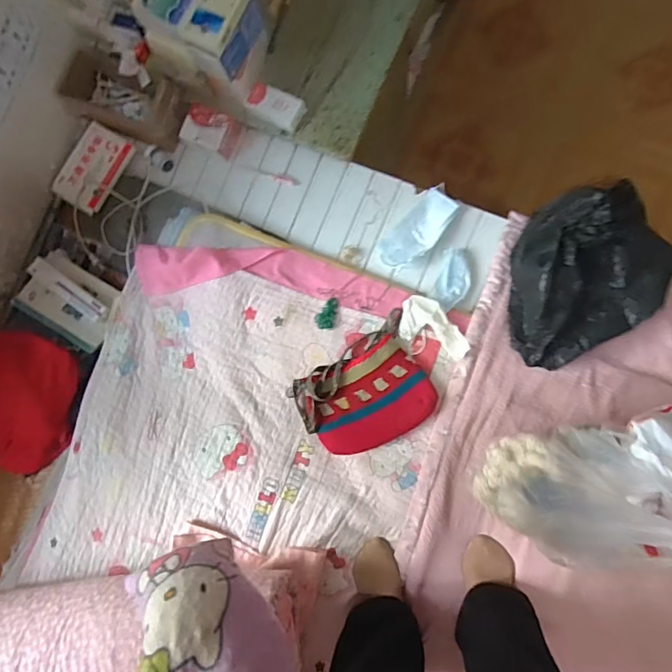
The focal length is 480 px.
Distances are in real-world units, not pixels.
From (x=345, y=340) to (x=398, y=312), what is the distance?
0.114m

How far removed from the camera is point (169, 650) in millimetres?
432

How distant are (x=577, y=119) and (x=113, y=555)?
1.894 meters

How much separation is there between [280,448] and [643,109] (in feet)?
5.385

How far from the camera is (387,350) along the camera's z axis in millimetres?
876

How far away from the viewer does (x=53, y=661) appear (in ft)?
2.389

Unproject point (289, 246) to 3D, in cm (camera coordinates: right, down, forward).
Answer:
(-9.3, -17.7, 95.2)

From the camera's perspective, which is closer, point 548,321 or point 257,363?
point 548,321

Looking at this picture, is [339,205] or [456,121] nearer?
[339,205]

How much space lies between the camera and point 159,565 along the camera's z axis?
53.9 cm

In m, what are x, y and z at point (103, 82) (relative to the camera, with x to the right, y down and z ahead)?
(-0.467, -0.511, 0.964)

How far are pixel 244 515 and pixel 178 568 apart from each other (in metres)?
0.414

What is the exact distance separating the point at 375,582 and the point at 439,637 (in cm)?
14.3

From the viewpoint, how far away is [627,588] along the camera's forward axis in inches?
32.39

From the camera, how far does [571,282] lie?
0.782 metres

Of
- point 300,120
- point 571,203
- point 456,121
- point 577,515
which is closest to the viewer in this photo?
point 577,515

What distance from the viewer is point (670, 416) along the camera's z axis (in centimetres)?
59.9

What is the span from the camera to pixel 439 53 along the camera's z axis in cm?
165.5

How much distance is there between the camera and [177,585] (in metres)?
0.489

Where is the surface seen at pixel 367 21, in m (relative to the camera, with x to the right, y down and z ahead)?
(0.062, -0.617, 0.940)

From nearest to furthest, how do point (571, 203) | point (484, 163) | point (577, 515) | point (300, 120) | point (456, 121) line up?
1. point (577, 515)
2. point (571, 203)
3. point (300, 120)
4. point (484, 163)
5. point (456, 121)

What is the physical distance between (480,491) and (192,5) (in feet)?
3.005

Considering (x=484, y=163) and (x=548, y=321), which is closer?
(x=548, y=321)
